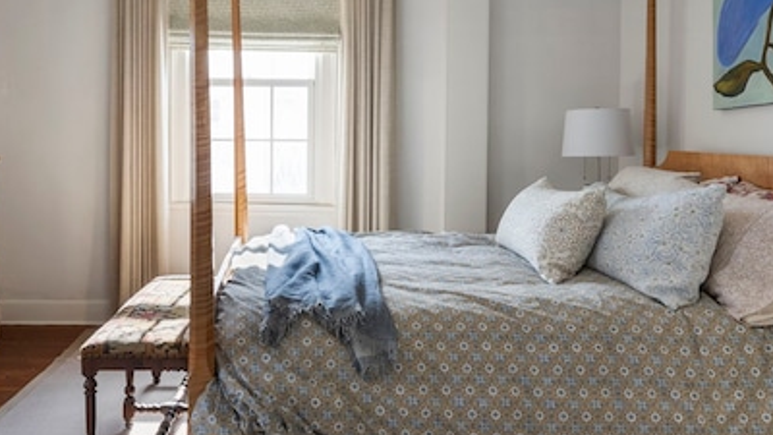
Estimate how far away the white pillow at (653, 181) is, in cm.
286.7
